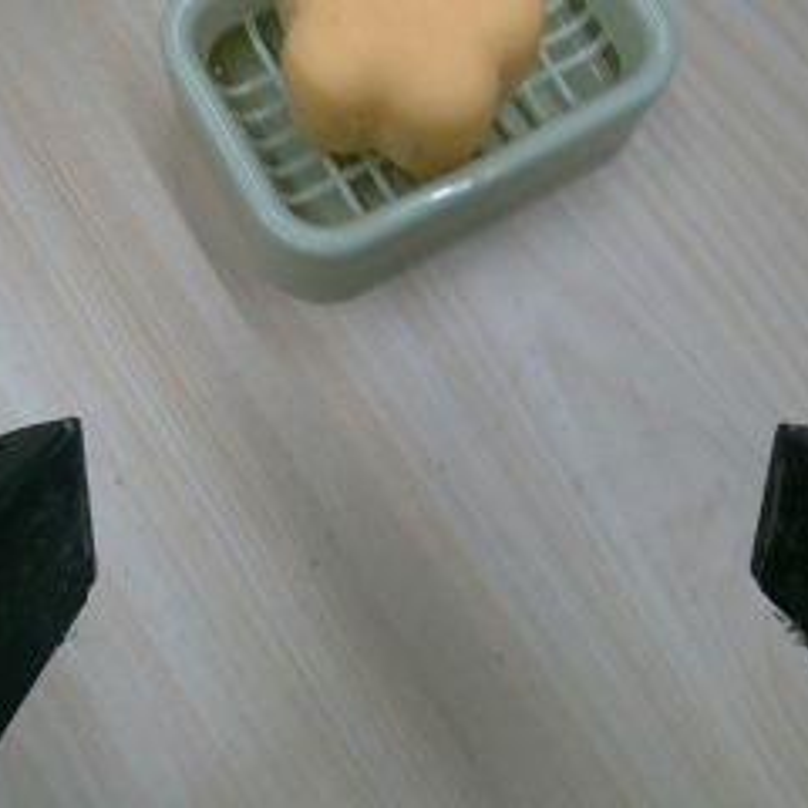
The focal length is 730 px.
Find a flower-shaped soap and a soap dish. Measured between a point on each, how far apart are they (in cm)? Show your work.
Flower-shaped soap: pixel (402, 69), depth ≈ 16.2 cm
Soap dish: pixel (341, 220), depth ≈ 19.1 cm
Gap in the image plane ≈ 3.0 cm
Depth gap = 19.1 - 16.2 = 2.9 cm
Distance = √(gap in the image plane² + depth gap²) = √(3.0² + 2.9²) = 4.2 cm
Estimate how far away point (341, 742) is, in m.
0.187
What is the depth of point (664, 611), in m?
0.197
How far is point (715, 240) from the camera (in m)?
0.215
